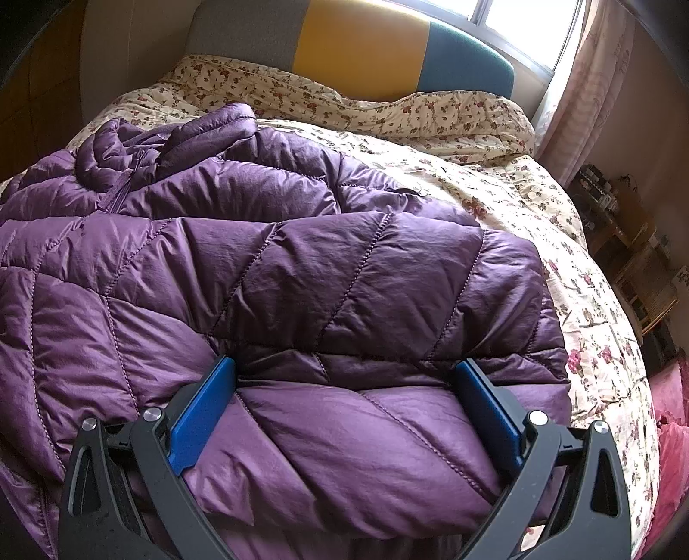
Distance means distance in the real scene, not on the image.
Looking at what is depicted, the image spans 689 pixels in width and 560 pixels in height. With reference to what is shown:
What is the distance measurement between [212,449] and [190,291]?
0.223 ft

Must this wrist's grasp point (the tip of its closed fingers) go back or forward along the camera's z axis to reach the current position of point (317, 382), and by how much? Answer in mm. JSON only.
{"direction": "back", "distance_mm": 26}

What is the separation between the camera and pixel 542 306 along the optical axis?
0.386 feet

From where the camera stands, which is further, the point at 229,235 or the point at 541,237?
the point at 541,237

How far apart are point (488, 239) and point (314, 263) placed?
102 mm

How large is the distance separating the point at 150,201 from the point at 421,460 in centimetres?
19.4

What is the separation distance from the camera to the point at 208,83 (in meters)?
0.527

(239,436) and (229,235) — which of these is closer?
(239,436)

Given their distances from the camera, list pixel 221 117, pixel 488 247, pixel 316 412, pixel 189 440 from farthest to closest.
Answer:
1. pixel 221 117
2. pixel 488 247
3. pixel 316 412
4. pixel 189 440

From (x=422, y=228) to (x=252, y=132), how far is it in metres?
0.146

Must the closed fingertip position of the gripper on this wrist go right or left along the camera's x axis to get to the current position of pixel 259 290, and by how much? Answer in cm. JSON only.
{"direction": "left", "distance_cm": 3.8}

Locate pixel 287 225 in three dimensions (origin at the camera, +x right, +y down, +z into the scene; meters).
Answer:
(-0.028, -0.031, 0.126)

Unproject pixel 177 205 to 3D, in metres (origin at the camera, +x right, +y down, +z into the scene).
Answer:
(-0.099, -0.049, 0.130)

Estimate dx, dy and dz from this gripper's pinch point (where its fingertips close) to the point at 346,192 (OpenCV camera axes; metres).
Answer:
(0.000, -0.098, 0.033)

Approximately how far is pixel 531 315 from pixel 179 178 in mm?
223

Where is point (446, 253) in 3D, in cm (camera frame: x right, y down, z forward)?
(5.0, -1.7, 12.3)

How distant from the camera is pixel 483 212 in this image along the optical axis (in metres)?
0.233

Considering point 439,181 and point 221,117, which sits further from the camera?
point 439,181

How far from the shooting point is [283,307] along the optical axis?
10.9 centimetres

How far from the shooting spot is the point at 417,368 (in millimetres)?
107

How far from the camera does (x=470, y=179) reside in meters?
0.450

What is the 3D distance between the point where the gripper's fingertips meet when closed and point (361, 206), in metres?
0.093

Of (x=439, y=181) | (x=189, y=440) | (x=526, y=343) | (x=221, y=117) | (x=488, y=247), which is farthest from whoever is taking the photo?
(x=439, y=181)

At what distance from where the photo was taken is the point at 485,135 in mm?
679

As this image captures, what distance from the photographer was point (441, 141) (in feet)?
2.309

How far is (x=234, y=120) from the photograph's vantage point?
6.57 inches

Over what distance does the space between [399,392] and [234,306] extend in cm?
7.9
